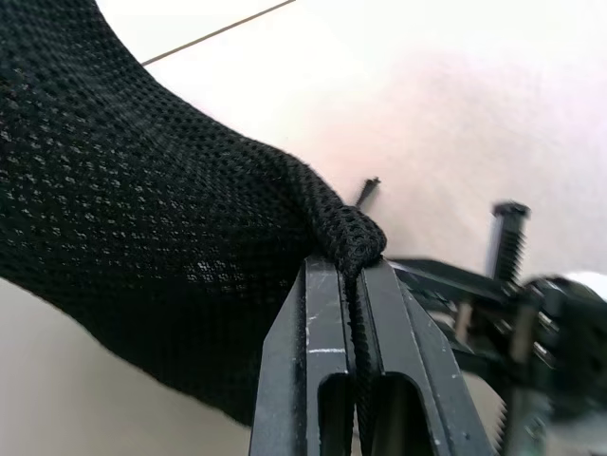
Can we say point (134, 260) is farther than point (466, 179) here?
No

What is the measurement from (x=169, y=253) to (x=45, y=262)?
0.029 metres

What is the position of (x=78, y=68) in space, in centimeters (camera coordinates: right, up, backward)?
(-6.2, 4.4, -10.0)

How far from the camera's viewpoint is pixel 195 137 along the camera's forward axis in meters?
0.110

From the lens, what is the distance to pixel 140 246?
0.306 feet

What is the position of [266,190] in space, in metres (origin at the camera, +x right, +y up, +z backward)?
(-0.010, 0.010, -0.101)

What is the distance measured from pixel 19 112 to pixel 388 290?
0.304 feet

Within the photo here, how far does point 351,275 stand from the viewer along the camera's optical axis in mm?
75

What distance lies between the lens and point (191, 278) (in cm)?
9.5

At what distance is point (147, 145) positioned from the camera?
0.325ft

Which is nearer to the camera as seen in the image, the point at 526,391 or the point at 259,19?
the point at 526,391

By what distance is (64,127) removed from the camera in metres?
0.090

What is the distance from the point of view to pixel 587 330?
0.128 m

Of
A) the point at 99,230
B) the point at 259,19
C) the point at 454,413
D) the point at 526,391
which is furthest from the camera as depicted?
the point at 259,19

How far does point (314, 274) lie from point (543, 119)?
26.2 centimetres

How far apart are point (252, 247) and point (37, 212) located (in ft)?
0.170

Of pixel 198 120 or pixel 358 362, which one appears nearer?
pixel 358 362

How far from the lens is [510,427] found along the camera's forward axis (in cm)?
12.5

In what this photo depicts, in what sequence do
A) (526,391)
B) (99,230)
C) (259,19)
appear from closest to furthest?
(99,230), (526,391), (259,19)

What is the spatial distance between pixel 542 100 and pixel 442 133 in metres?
0.097

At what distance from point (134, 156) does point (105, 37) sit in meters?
0.048

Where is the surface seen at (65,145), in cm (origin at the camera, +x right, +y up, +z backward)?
(-5.8, 2.0, -9.0)

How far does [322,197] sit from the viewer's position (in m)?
0.092
